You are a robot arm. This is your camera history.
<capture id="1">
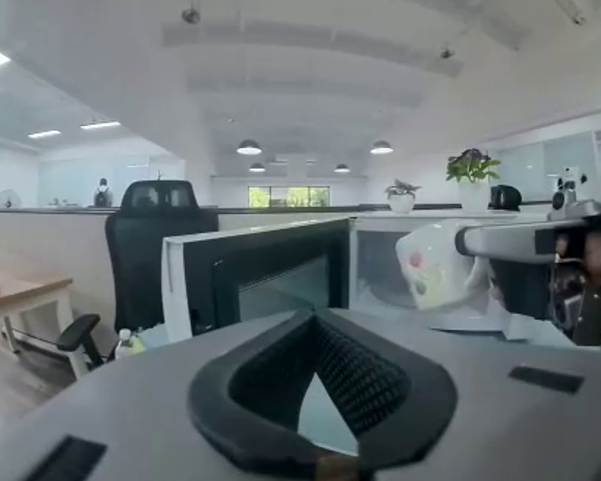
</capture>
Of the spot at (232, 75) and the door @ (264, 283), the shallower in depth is the door @ (264, 283).
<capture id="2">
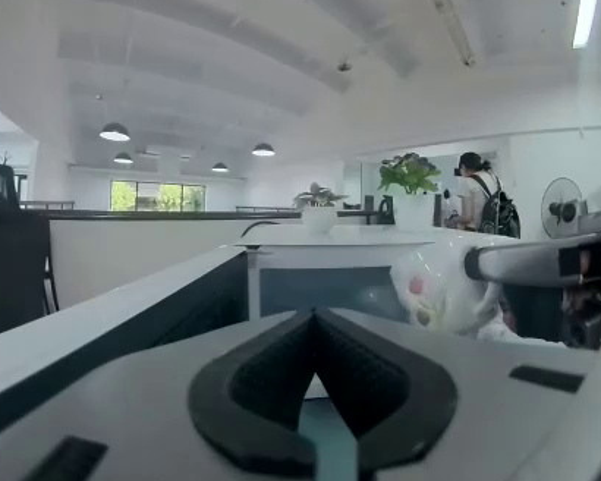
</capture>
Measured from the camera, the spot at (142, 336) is 0.09 m away.
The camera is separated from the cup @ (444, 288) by 0.17 m.
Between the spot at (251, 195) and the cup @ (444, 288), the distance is 6.04 m.
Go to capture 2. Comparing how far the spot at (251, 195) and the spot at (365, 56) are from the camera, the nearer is the spot at (365, 56).
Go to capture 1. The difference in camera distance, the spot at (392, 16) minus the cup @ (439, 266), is 1.73 m.
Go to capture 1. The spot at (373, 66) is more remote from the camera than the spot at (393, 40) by 0.71 m.
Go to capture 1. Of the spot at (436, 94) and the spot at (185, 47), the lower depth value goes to the spot at (185, 47).
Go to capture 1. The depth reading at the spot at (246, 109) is 4.49 m.
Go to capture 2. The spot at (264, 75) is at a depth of 3.50 m.
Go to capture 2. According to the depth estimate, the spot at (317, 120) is 4.65 m from the camera.
